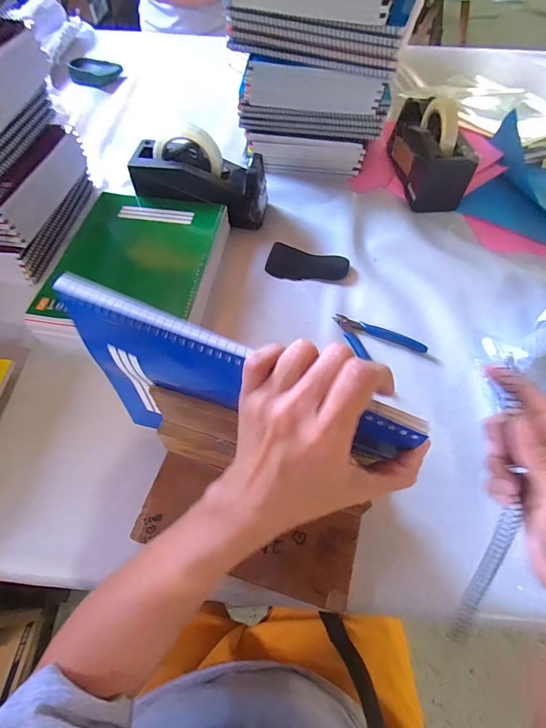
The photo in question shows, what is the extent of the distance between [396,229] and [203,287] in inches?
12.90

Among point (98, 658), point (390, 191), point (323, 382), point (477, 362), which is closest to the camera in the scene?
point (323, 382)

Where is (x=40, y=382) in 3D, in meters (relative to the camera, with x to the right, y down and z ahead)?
(-0.289, 0.023, 0.456)

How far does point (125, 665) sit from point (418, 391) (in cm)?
38.2

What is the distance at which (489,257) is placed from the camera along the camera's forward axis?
558mm

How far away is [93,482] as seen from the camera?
15.47 inches

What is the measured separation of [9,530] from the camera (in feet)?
1.194

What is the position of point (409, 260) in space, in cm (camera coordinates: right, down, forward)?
(21.1, -16.0, 56.5)

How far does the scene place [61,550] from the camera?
0.356 meters

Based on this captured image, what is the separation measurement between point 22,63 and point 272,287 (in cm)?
40.4

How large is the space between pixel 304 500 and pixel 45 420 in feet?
1.211

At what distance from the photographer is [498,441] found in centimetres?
24.1

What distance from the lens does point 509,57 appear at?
0.829 m

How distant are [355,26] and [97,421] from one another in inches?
23.18

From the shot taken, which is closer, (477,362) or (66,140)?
(477,362)

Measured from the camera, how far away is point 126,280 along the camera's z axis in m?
0.620

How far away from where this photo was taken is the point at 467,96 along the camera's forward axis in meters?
0.901

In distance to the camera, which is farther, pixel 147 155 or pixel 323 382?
pixel 147 155

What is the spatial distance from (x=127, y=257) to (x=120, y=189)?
0.530 ft

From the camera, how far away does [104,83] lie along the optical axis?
821mm

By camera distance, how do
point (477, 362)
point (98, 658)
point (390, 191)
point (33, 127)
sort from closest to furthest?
point (98, 658) → point (477, 362) → point (33, 127) → point (390, 191)

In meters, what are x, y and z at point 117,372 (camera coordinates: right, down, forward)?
(-0.141, 0.008, 0.331)
